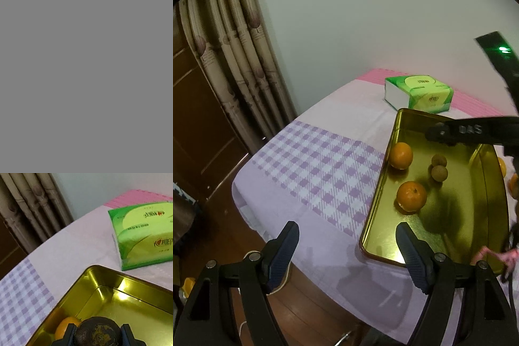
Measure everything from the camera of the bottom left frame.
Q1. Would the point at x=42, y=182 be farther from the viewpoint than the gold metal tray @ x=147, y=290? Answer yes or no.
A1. yes

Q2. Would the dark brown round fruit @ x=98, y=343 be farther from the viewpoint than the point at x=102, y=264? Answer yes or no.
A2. no

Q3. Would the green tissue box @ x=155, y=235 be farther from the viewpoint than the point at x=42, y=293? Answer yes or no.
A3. no

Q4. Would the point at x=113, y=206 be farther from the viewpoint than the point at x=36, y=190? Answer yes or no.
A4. no

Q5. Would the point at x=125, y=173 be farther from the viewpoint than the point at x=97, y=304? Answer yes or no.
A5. yes

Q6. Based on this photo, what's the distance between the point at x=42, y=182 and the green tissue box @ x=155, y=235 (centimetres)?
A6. 96.2 centimeters

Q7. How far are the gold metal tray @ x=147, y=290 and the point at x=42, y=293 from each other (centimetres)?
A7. 18.1 centimeters

